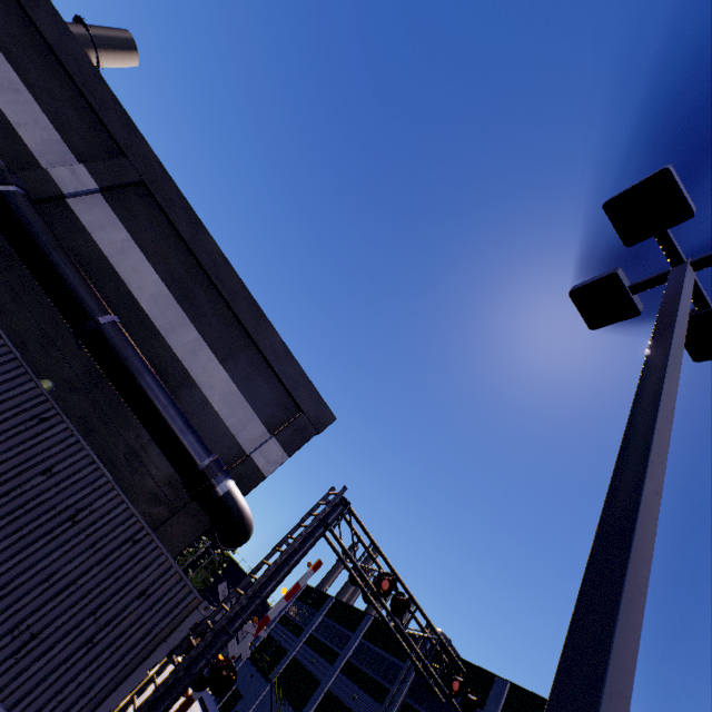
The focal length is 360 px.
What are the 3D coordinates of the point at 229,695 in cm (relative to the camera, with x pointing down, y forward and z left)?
(3771, 3950, 1401)

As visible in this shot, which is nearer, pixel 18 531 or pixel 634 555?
pixel 634 555

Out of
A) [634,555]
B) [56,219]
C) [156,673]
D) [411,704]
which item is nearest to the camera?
[634,555]

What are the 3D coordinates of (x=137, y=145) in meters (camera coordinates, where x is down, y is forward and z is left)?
(-7.62, 12.86, 7.90)

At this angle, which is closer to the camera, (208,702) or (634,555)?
(634,555)

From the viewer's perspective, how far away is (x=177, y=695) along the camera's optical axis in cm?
825

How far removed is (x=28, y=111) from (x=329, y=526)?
1641 centimetres

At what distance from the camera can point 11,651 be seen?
16.2ft

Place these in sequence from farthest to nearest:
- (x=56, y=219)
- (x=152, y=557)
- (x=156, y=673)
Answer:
(x=56, y=219) > (x=156, y=673) > (x=152, y=557)

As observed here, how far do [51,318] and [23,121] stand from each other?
22.1 feet

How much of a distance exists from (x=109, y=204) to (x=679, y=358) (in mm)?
15113

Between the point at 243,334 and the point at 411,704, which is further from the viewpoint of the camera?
the point at 411,704

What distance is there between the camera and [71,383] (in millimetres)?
10000

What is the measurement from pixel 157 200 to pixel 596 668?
15410mm

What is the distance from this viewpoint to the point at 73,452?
234 inches

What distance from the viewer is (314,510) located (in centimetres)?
1189

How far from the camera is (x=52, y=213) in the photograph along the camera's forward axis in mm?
10992

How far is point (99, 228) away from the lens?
11.6 metres

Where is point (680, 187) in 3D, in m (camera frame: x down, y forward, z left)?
(-1.90, 4.00, -3.65)

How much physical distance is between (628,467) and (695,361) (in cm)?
390

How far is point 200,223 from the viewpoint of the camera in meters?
13.3

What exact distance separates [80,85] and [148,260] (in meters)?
6.68

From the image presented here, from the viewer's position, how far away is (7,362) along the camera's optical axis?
5.80 meters
